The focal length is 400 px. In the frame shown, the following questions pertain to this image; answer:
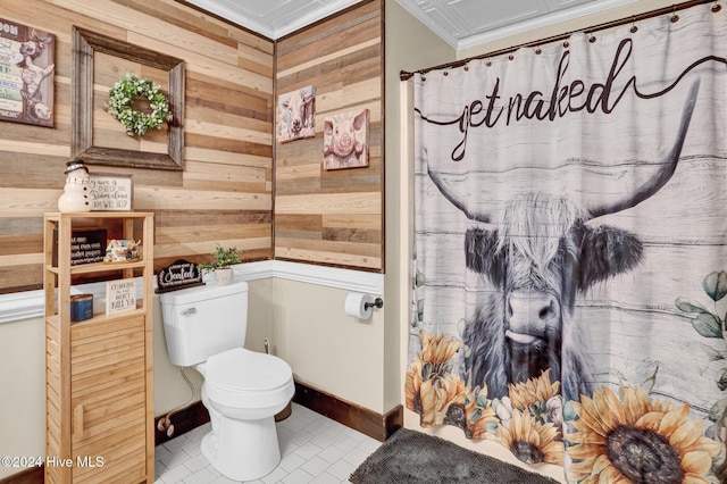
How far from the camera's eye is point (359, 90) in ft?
7.16

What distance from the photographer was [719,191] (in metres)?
1.46

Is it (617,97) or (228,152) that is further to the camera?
(228,152)

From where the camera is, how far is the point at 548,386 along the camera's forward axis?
1.82 metres

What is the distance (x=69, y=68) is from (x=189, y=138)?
23.2 inches

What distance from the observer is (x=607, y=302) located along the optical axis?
5.49 feet

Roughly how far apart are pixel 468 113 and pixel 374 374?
146 centimetres

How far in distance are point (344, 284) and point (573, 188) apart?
1242 millimetres

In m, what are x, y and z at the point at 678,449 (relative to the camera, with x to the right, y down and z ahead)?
(1.22, 0.80, 1.55)

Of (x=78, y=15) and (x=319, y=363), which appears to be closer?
(x=78, y=15)

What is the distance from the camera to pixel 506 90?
1883 millimetres

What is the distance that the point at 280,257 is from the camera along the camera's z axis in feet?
8.64

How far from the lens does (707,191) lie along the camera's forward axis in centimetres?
147

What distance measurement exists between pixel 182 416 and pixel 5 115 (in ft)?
5.42

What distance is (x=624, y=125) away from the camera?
1.62 m

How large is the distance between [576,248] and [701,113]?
2.12 ft

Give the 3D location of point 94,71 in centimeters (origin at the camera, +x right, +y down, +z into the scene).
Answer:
(-125, -79, 186)

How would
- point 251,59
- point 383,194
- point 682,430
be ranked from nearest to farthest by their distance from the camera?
1. point 682,430
2. point 383,194
3. point 251,59

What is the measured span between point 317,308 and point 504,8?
207 centimetres

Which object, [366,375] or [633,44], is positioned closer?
[633,44]

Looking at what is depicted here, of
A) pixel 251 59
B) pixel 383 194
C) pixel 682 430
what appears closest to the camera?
pixel 682 430

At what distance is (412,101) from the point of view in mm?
2217

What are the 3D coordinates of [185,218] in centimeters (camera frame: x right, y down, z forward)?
(-99, -13, 223)
